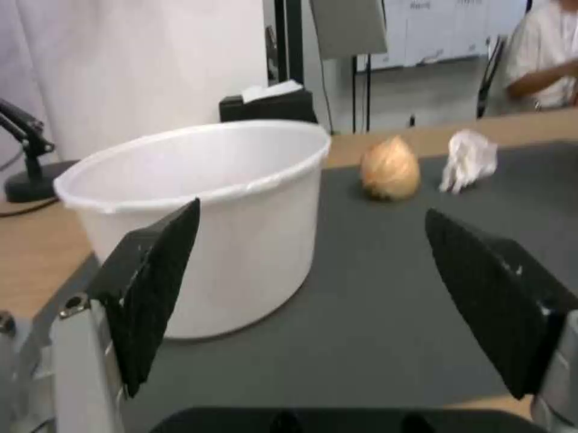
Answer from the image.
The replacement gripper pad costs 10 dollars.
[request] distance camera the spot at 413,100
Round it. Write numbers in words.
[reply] three hundred eight centimetres
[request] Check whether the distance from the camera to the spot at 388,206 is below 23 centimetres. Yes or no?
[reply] no
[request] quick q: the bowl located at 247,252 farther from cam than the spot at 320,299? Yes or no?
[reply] no
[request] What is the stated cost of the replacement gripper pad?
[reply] The replacement gripper pad costs 10 dollars.
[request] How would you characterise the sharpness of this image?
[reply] Somewhat soft and blurry.
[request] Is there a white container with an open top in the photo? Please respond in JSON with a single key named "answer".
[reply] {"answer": "yes"}
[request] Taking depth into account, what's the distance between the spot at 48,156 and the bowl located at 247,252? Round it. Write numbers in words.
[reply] eighty-one centimetres
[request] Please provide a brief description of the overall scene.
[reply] The photo shows a table with a dark mat, viewed from between two black gripper fingers. A large white container stands on the left, while a rounded, tan-coloured object and a crumpled whitish object lie farther back on the right. Part of a person in light clothing is visible in the background.
